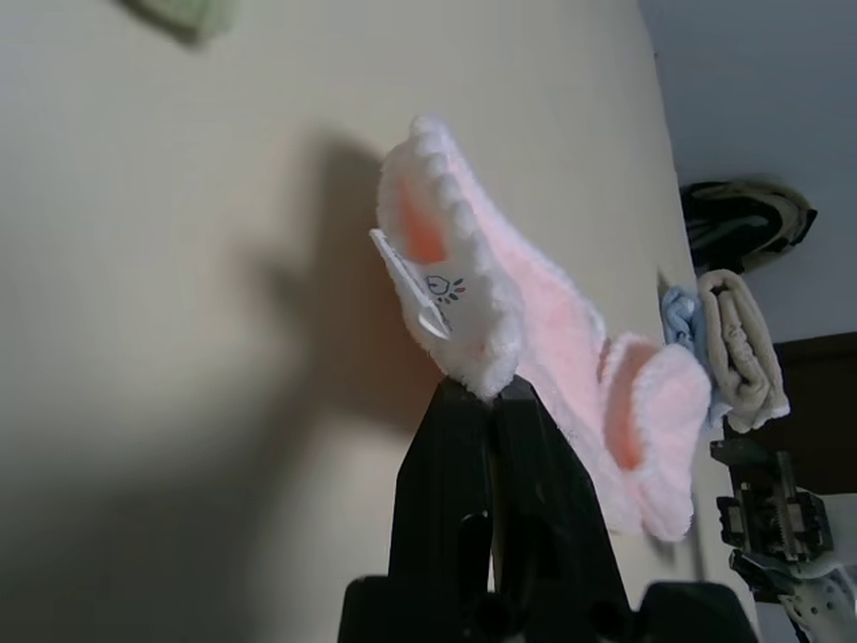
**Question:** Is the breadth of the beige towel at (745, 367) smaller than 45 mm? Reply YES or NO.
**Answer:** NO

